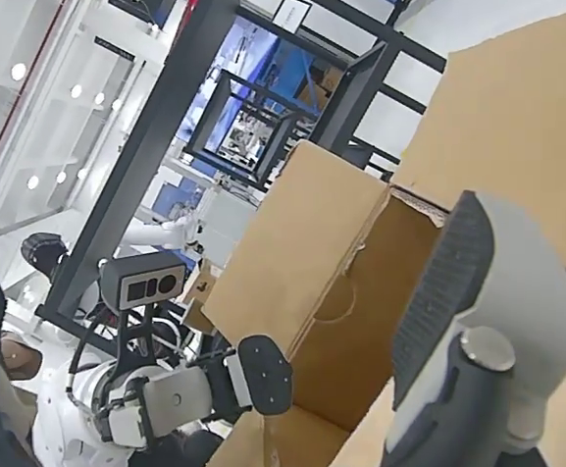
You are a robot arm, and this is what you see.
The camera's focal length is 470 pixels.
[request] Need to know the nearer one: pixel column 542, row 55 or pixel column 414, row 382. Answer in a sentence.
[reply] Measured from the camera, the closer of pixel column 542, row 55 and pixel column 414, row 382 is pixel column 414, row 382.
[request] Say which is nearer to the lens: pixel column 180, row 61 or pixel column 361, row 328. Answer in a sentence.
[reply] Between pixel column 180, row 61 and pixel column 361, row 328, the lens is nearest to pixel column 361, row 328.
[request] In this picture, how far from the camera is pixel column 466, row 318? Answer in a sentence.
[reply] By my estimate, pixel column 466, row 318 is 8.5 centimetres from the camera.
[request] From where this photo was taken, how far away is pixel column 301, row 220? Answer in a sentence.
[reply] Pixel column 301, row 220 has a depth from the camera of 47.4 centimetres.
[request] Is pixel column 348, row 292 less than 20 centimetres from the camera?
[reply] no
